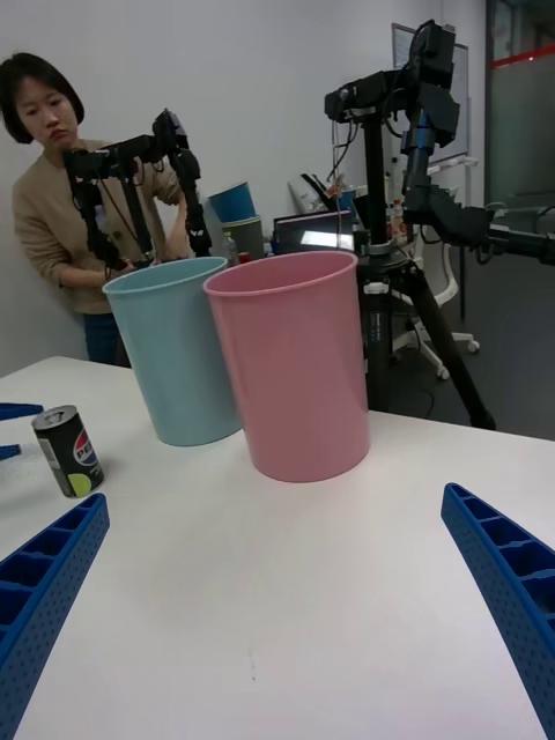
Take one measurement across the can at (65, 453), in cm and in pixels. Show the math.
Real span ~ 5.2 cm
Opposite edges: (47, 461), (90, 443)
Apparent span = sqrt((90 - 47)**2 + (461 - 443)**2) = 47 px
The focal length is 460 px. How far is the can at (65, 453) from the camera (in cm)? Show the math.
Depth = focal length * real span / apparent span = 460 * 5.2 / 47 = 50.9 cm
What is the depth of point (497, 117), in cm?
463.5
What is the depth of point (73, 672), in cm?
34.0
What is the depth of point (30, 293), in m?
1.495
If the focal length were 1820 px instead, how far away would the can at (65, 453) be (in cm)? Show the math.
Depth = focal length * real span / apparent span = 1820 * 5.2 / 47 = 201.4 cm
